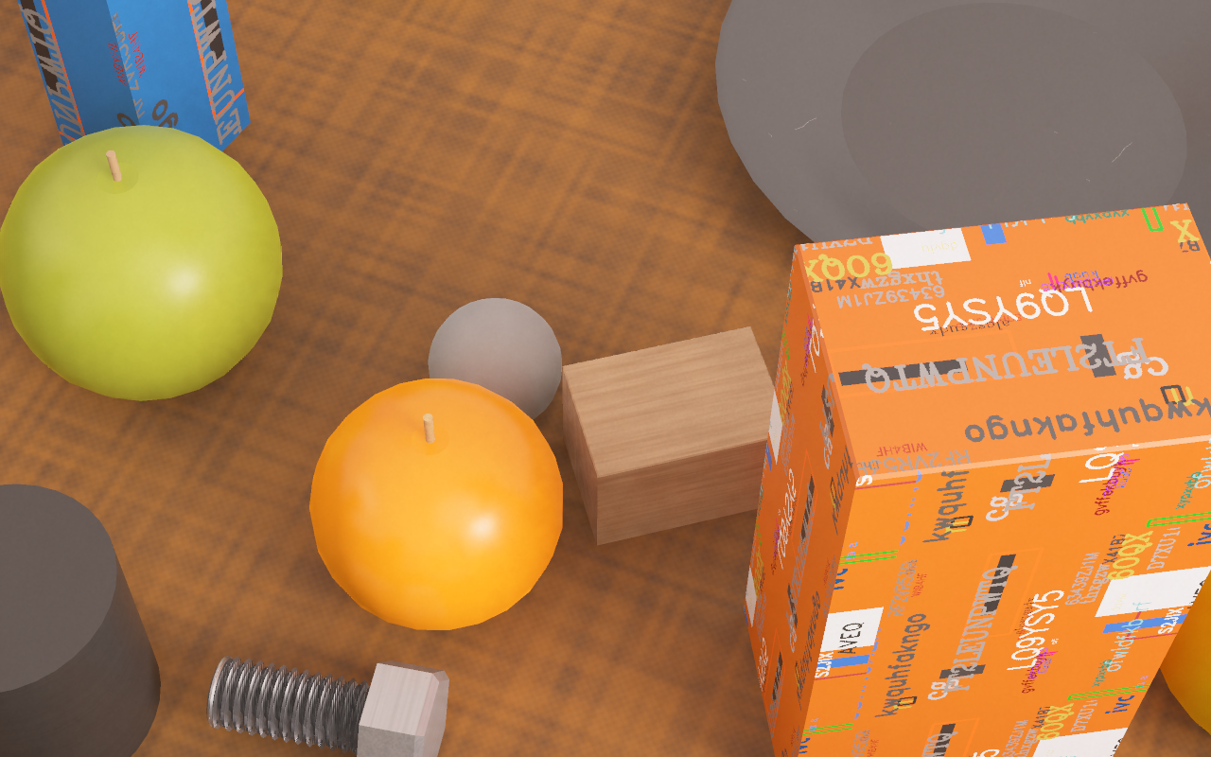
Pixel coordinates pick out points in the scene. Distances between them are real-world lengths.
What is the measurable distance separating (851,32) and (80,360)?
292 mm

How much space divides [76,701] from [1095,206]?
357 millimetres

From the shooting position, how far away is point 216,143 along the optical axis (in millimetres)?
647

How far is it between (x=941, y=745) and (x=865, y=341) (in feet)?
0.462

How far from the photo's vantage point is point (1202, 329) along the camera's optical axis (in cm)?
40.8

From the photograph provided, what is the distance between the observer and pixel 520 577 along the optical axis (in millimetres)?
519

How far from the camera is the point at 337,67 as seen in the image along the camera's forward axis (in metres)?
0.677

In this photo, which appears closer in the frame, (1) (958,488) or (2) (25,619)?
(1) (958,488)

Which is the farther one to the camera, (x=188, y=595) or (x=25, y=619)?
(x=188, y=595)

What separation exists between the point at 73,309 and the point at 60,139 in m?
0.136

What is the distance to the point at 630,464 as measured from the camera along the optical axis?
538 millimetres

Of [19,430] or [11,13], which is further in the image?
[11,13]

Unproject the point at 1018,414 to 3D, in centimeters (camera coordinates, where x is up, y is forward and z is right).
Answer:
(-0.7, 39.5, 8.4)

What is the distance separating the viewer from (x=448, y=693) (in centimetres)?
53.8

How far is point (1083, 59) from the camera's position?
2.224 feet

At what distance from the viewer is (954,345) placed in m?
0.405

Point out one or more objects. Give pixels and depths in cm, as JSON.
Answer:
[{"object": "block", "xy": [668, 433], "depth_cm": 54.4}, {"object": "ball", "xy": [500, 352], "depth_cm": 55.9}]

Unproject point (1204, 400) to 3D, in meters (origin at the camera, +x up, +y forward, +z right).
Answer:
(-0.005, 0.398, 0.123)
